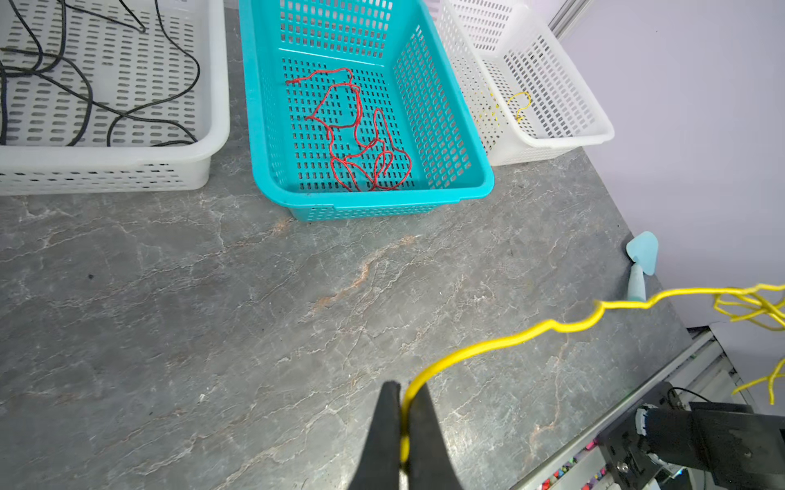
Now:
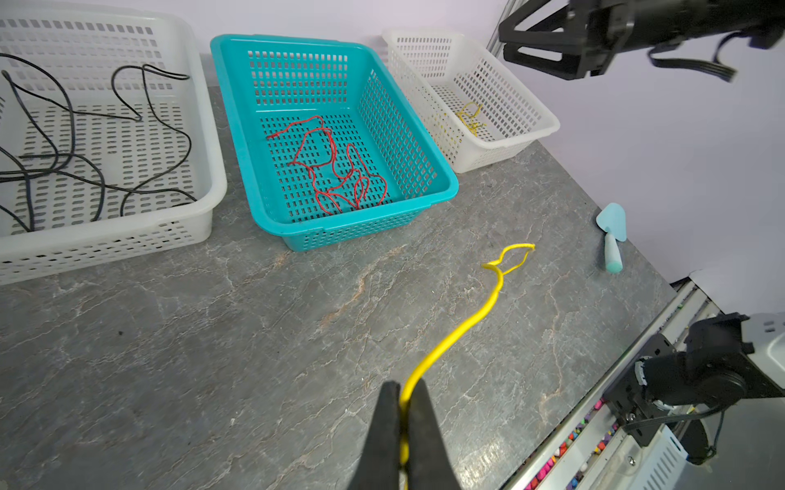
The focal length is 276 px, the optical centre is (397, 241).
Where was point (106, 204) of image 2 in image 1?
[93, 124]
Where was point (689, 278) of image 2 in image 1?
[709, 328]
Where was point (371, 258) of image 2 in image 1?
[380, 243]
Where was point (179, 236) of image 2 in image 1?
[169, 179]
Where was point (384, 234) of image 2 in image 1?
[398, 219]
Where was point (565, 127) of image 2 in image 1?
[618, 136]
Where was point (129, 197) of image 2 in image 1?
[120, 121]
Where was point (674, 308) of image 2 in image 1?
[686, 357]
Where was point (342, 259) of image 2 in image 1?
[348, 238]
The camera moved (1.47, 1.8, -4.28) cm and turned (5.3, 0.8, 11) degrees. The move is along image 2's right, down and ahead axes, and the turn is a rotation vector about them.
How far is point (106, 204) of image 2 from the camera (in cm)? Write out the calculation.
In image 1: (93, 124)
Lens distortion: small
Corrected for the turn = (93, 124) rotated by (-5.3, -0.8, -11) degrees = (78, 210)
Parallax in x = 78 - 106 = -28 px
Pixels from centre = 78 - 397 = -319 px
Depth = (focal length × move right - pixels from centre × move ahead) / parallax = (276 × 1.47 - (-319) × (-4.28)) / (-28) = (405.72 - 1365.32) / (-28) = -959.6 / (-28) = 34.3 cm
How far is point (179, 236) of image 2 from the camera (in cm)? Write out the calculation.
In image 1: (169, 179)
Lens distortion: small
Corrected for the turn = (169, 179) rotated by (-5.3, -0.8, -11) degrees = (159, 249)
Parallax in x = 159 - 179 = -20 px
Pixels from centre = 159 - 397 = -238 px
Depth = (focal length × move right - pixels from centre × move ahead) / parallax = (276 × 1.47 - (-238) × (-4.28)) / (-20) = (405.72 - 1018.64) / (-20) = -612.92 / (-20) = 30.6 cm
